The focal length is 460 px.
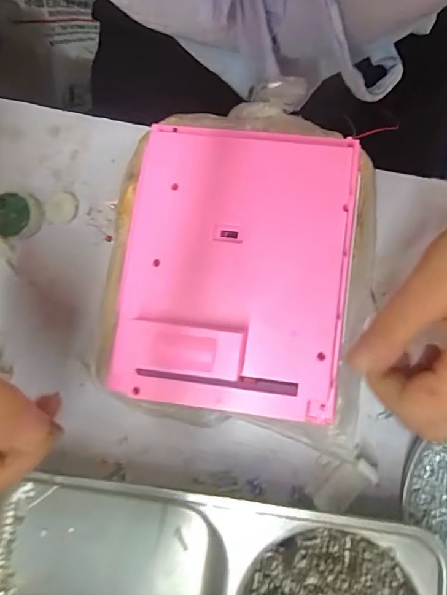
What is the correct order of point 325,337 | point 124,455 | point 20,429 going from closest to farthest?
point 20,429 < point 325,337 < point 124,455

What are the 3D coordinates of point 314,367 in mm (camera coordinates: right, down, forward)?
(50, 35, 253)

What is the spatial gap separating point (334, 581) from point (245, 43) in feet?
1.008

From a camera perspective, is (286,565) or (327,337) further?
(286,565)

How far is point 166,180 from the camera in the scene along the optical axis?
0.266 metres

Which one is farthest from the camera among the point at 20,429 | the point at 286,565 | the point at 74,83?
the point at 74,83

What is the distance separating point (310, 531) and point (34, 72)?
31.42 inches

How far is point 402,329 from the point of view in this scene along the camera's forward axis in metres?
0.214

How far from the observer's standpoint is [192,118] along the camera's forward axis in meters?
0.297

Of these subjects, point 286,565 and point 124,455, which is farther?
point 124,455

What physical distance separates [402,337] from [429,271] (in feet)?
0.109

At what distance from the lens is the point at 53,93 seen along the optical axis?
793mm

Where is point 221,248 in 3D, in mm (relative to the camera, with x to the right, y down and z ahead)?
(0, -29, 258)

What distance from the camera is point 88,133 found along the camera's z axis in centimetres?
33.9

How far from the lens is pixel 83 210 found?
1.107 feet

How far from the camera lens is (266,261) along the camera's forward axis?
25.4 cm

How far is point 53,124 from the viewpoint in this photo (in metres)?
0.343

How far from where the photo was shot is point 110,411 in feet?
1.078

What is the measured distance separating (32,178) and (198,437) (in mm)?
217

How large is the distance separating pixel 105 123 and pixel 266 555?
297 millimetres

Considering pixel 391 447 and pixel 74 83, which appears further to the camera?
pixel 74 83

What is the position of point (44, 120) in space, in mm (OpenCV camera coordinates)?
(-134, -135, 344)

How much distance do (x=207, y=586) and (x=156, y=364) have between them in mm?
146
